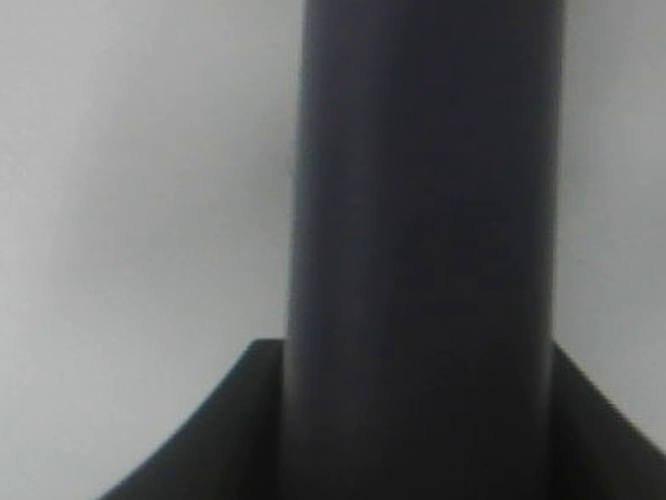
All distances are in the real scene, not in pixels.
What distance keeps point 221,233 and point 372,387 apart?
0.364ft

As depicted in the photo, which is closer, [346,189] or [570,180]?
[346,189]

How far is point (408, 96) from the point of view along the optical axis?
3.23 inches

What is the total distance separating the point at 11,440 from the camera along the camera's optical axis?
0.20 metres

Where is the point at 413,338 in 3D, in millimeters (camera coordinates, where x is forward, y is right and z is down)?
(84, 8, 9)

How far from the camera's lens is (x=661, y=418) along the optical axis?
22.1 centimetres

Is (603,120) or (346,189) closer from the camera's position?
(346,189)

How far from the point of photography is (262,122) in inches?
7.26

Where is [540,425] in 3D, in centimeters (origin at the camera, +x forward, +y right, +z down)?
(9.4, 2.3, 1.9)

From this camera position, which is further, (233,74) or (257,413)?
(233,74)

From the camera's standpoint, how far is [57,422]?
0.660 ft

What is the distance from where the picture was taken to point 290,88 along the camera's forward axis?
18.3 centimetres

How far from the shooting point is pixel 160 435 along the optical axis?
0.674 ft

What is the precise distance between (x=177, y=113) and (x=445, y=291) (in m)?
0.11

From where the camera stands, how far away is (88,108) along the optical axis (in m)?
0.18

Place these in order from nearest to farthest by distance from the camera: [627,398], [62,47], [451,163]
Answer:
[451,163] → [62,47] → [627,398]

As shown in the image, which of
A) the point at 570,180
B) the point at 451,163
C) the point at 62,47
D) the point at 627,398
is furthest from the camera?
the point at 627,398

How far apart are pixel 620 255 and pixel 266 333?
8.7 centimetres

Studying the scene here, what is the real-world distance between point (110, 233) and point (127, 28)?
44mm

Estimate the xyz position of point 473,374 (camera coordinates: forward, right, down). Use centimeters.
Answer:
(8.6, 1.4, 1.2)

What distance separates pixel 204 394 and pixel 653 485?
5.38 inches

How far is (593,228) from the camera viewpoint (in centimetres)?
20.2

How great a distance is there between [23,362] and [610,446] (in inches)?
5.66
